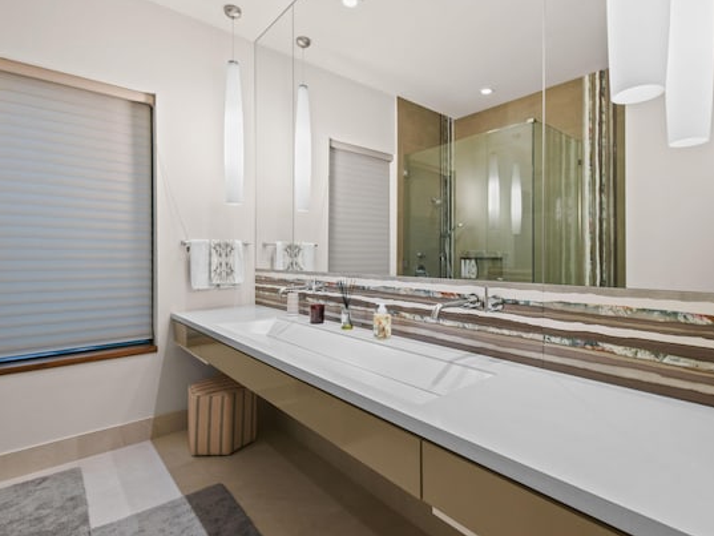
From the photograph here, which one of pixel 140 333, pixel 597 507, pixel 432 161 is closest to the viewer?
pixel 597 507

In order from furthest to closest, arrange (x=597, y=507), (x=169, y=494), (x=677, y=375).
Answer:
(x=169, y=494), (x=677, y=375), (x=597, y=507)

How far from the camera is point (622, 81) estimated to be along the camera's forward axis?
2.90ft

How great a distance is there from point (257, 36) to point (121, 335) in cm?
200

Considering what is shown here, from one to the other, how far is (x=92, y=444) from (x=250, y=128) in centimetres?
204

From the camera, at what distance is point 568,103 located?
1.17m

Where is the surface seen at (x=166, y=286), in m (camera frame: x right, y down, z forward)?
(-1.10, 0.11, 2.40)

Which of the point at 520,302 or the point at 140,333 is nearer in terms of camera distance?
the point at 520,302

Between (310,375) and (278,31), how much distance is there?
2176mm

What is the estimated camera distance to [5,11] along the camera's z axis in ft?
6.43

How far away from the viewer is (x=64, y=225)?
83.7 inches

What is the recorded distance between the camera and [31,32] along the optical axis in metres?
2.02

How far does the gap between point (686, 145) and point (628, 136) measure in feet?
0.48

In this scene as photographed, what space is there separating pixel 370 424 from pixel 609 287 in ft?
2.43

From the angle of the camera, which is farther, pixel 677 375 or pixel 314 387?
pixel 314 387

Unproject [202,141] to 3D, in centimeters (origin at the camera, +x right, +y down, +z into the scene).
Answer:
(-93, -77, 250)

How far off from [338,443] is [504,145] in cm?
109

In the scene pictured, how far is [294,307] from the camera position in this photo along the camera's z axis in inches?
89.1

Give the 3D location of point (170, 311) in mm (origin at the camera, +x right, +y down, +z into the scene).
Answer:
(-1091, 260, 2437)

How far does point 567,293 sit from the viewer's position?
114 centimetres

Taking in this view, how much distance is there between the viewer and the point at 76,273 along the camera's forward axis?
2.17 metres

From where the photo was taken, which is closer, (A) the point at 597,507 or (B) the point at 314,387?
(A) the point at 597,507

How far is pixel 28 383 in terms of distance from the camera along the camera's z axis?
2.06 m
